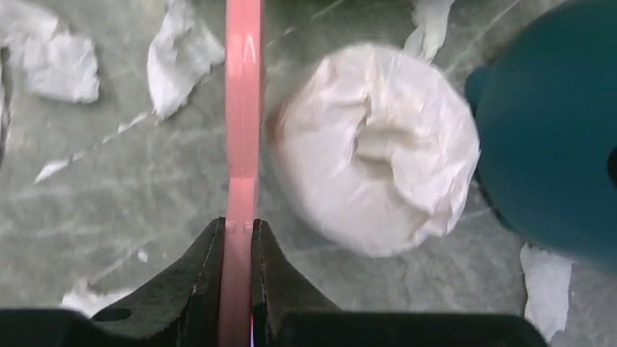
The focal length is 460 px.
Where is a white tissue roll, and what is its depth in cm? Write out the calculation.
Pixel: (374, 140)
Opposite edges: (306, 82), (453, 225)
Span in pixels = sqrt((453 - 306)^2 + (225 - 82)^2) = 205 px
Physical span ≈ 10.1 cm
Distance from the camera = focal length * physical span / span in pixels = 460 * 10.1 / 205 = 22.7 cm
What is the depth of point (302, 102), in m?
0.23
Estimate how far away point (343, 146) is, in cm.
23.3
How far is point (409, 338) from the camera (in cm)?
3.2
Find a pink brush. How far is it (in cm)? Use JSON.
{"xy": [245, 69], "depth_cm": 12.6}
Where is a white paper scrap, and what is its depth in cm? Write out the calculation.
Pixel: (184, 52)
Opposite edges: (152, 42), (215, 64)
Span in pixels = sqrt((215 - 152)^2 + (64 - 42)^2) = 67 px
Physical span ≈ 4.6 cm
Distance from the camera = focal length * physical span / span in pixels = 460 * 4.6 / 67 = 31.6 cm
